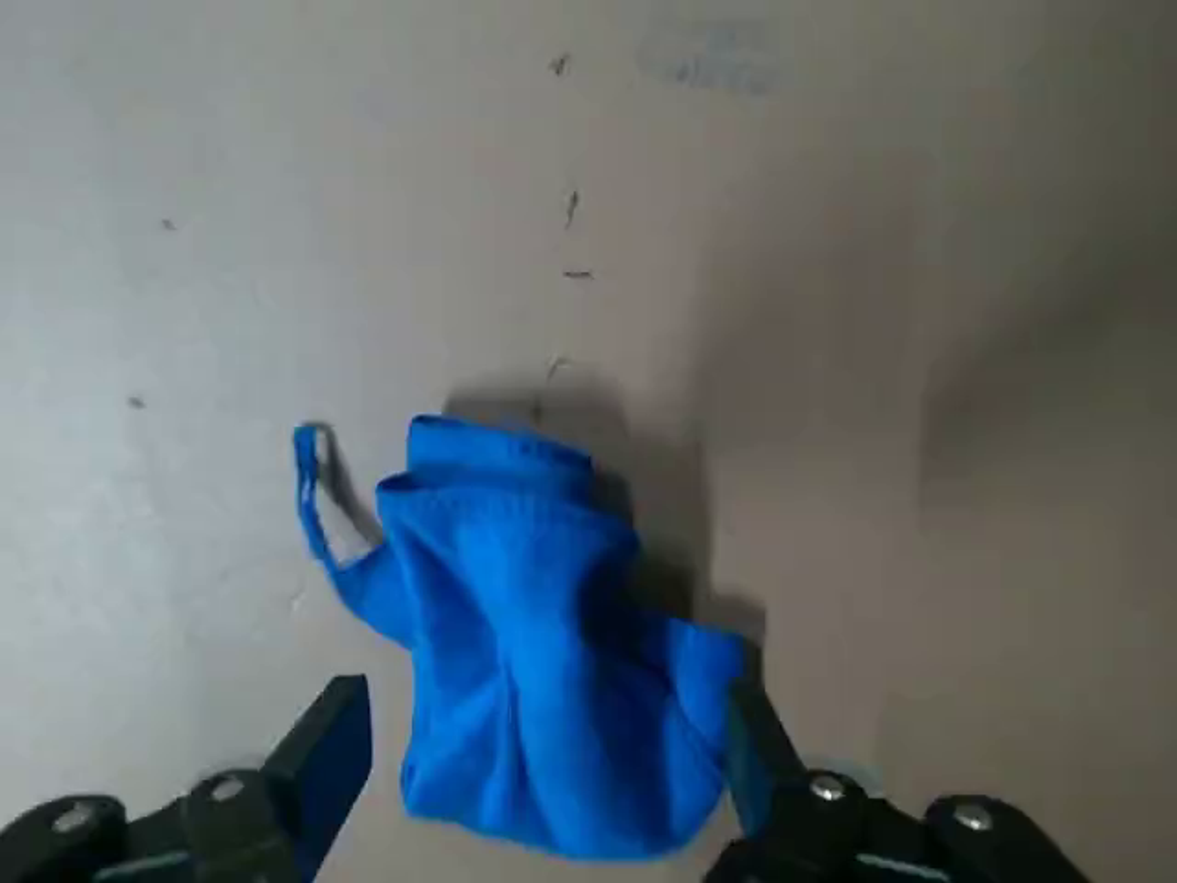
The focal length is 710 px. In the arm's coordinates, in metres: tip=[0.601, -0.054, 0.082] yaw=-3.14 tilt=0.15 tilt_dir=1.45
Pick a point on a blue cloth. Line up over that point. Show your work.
Blue cloth: pixel (534, 646)
Where the gripper would land: (563, 603)
Gap right in the picture: about -0.009 m
Gap up in the picture: about -0.015 m
Picture right, in the arm's axes = (cos(yaw), sin(yaw)) = (cos(-3.14), sin(-3.14)) = (-1.000, -0.002)
Picture up, in the arm's axes = (-sin(yaw), cos(yaw)) = (0.002, -1.000)
Move = gap right * picture right + gap up * picture up = -0.009 * (-1.000, -0.002) + (-0.015) * (0.002, -1.000) = (0.009, 0.015) m
New position = tip + move = (0.601, -0.054) + (0.009, 0.015) = (0.610, -0.039) m
Distance to move = sqrt(0.009^2 + 0.015^2) = 0.017 m
Lined up before moving (within 0.02 m)? 0.017 < 0.02, so yes
